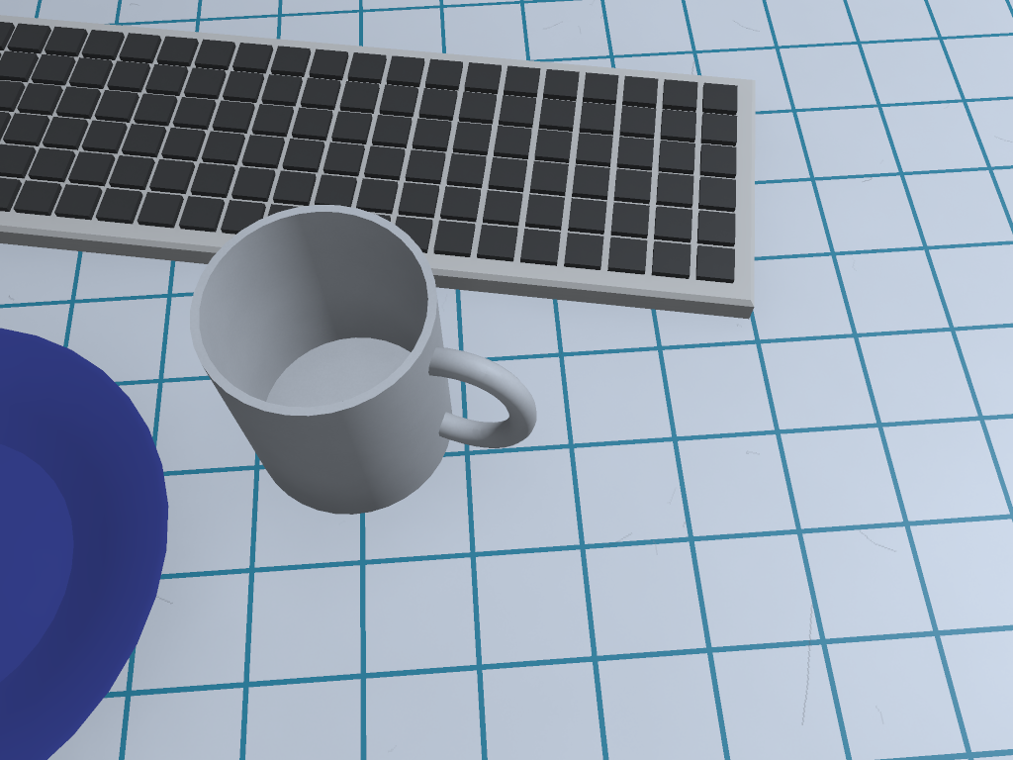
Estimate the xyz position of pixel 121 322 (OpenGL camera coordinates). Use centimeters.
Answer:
(-16.9, 2.5, -42.1)

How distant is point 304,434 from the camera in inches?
12.26

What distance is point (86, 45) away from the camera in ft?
1.555

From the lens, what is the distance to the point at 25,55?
0.471m

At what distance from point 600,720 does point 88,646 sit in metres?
0.185

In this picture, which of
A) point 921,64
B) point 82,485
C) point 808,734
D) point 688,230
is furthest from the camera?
point 921,64

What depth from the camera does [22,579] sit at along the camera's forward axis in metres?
0.365

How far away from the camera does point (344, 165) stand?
0.439 meters

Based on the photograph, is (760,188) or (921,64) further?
(921,64)

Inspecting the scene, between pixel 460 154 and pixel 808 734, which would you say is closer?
pixel 808 734

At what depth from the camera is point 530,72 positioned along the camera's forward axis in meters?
0.464

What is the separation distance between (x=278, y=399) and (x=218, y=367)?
73mm

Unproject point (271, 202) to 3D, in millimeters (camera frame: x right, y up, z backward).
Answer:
(-106, 80, -433)

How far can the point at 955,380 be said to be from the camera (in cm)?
40.6

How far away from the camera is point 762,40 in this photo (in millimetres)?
497

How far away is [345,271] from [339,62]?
0.501 ft

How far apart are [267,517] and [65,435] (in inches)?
3.48
